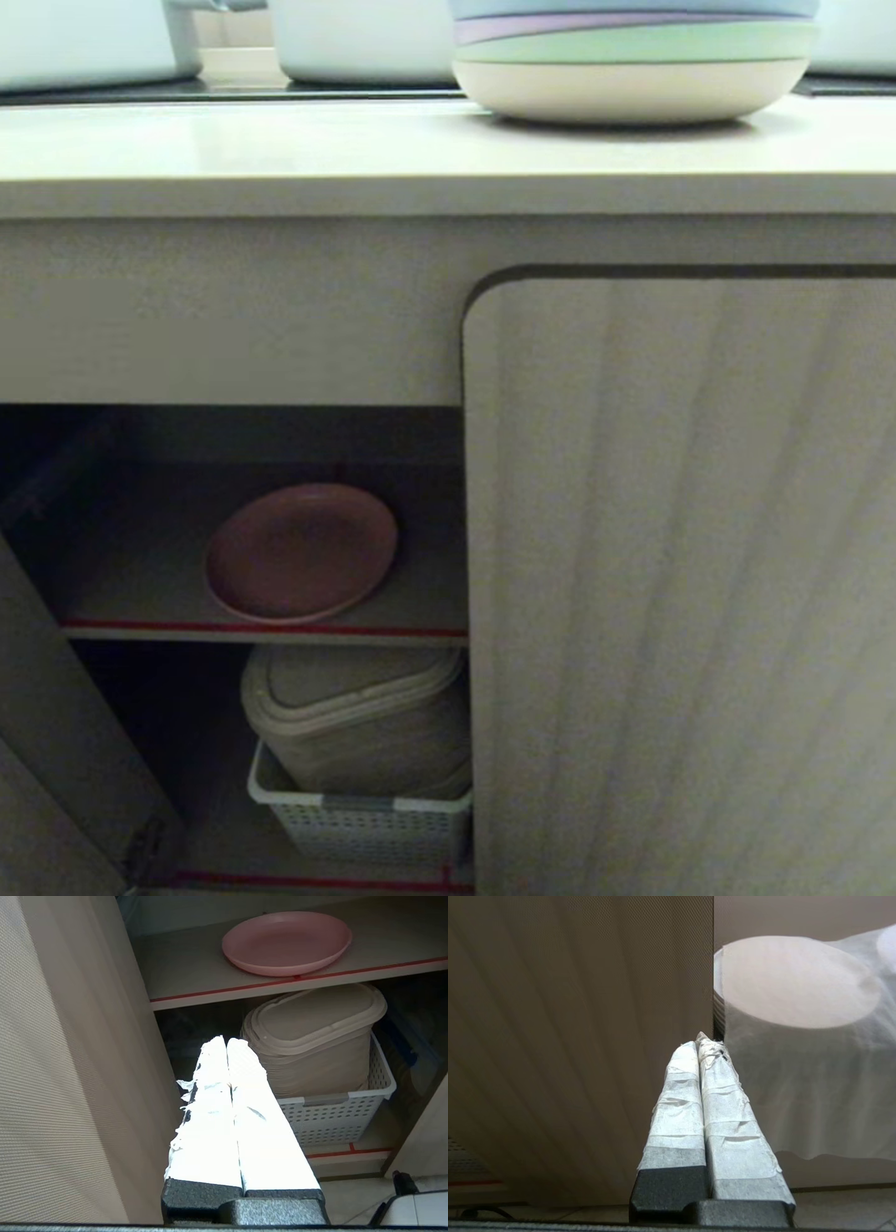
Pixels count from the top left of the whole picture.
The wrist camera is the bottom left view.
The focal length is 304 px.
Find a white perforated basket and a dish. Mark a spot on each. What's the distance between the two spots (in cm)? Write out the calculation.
White perforated basket: pixel (335, 1115), depth ≈ 59.3 cm
Dish: pixel (287, 941), depth ≈ 50.1 cm
Difference across the image ≈ 32.5 cm
Depth difference = 59.3 - 50.1 = 9.2 cm
Straight-line distance = sqrt(difference across the image^2 + depth difference^2) = sqrt(32.5^2 + 9.2^2) = 33.8 cm
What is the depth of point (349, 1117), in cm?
59.9
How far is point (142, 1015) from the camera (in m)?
0.393
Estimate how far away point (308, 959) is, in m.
0.450
